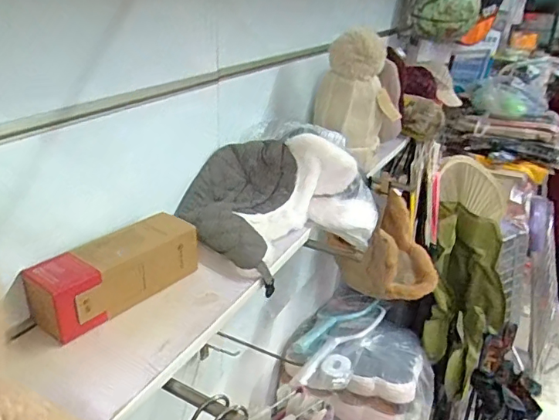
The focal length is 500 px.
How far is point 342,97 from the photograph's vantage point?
109.2cm

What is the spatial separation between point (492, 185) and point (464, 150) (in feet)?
0.550

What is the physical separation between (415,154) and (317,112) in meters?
0.405

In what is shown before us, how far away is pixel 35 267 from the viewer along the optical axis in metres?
0.610

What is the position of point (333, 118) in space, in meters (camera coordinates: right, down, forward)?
(0.126, -0.212, 1.154)

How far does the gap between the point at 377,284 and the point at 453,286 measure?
1.950 ft

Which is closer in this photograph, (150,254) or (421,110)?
(150,254)

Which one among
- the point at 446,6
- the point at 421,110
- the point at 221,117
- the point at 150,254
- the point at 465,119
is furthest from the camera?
the point at 465,119

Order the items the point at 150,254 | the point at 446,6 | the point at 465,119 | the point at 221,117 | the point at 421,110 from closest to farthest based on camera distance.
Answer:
the point at 150,254 → the point at 221,117 → the point at 421,110 → the point at 446,6 → the point at 465,119

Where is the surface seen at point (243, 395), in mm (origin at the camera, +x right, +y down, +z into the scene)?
(-102, 526, 1414)

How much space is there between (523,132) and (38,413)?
1.893 m

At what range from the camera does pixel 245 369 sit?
1.428 metres

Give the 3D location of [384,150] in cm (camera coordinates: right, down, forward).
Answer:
(29.5, -16.9, 140.9)

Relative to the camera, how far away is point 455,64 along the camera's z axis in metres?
1.938

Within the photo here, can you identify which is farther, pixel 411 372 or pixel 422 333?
pixel 422 333

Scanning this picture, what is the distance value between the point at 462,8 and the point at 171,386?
160.7 cm

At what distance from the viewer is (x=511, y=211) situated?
1.950 m

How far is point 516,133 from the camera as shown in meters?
1.875

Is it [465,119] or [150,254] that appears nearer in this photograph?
[150,254]

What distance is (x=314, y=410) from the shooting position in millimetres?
675

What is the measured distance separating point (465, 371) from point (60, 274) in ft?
4.808

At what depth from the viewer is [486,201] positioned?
6.256ft

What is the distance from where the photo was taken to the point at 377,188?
1.177 m
